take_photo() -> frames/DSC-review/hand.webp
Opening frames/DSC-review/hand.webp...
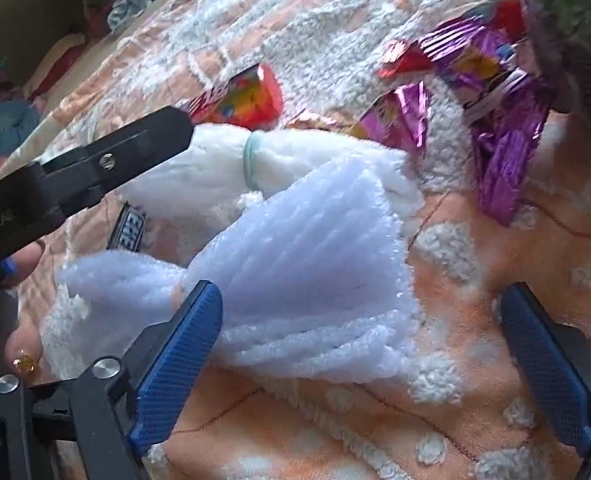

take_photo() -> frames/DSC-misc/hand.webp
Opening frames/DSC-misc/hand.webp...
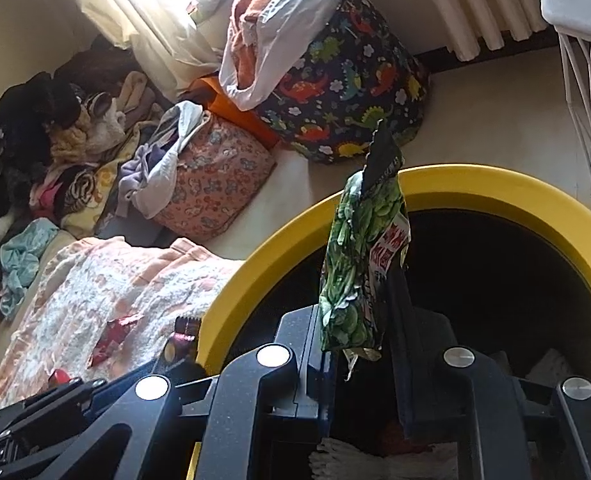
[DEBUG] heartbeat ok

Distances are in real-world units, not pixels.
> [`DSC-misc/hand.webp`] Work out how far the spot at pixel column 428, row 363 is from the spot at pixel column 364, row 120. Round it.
1.09m
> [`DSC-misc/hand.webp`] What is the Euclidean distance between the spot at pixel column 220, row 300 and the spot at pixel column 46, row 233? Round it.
1.52m
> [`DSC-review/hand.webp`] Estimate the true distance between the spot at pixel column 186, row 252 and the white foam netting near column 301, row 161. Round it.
0.09m
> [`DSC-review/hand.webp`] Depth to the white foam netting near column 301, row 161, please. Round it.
0.13m
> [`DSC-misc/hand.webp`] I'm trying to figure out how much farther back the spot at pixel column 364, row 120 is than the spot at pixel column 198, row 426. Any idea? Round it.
1.02m
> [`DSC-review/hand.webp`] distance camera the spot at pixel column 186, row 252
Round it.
0.19m
